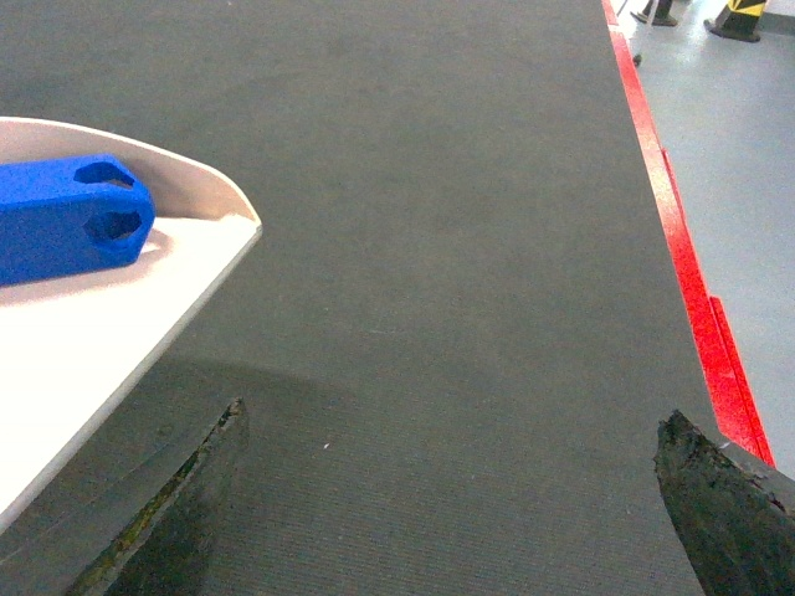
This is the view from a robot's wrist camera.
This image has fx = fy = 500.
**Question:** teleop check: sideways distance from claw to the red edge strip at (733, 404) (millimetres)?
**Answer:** 245 to the right

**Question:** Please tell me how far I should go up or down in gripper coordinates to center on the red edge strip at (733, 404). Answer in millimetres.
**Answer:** 193 down

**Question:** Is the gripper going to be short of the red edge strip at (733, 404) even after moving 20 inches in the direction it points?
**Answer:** Nope

